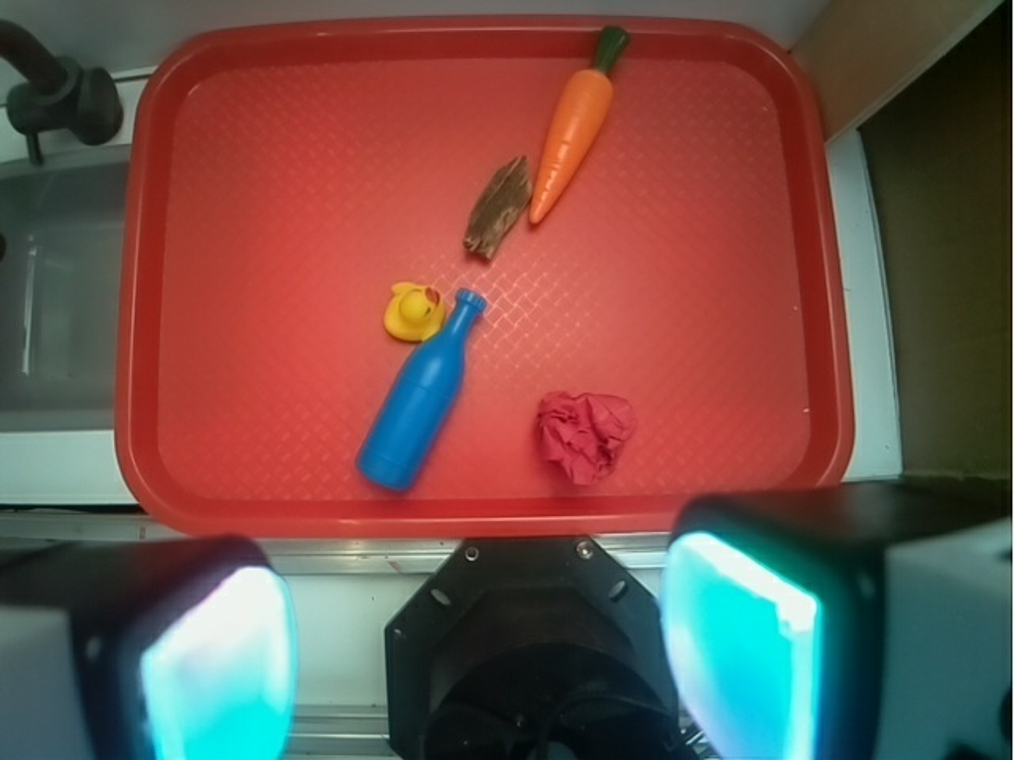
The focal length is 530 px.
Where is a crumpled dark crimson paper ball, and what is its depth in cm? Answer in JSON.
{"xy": [583, 434], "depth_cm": 25.3}
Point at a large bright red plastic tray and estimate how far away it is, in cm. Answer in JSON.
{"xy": [175, 238], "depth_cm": 29.7}
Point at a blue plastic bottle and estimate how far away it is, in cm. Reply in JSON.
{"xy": [420, 396], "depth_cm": 26.6}
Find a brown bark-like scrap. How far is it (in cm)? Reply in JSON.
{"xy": [498, 206], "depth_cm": 28.9}
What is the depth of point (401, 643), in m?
0.272
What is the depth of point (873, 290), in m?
0.309
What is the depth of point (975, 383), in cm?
25.1
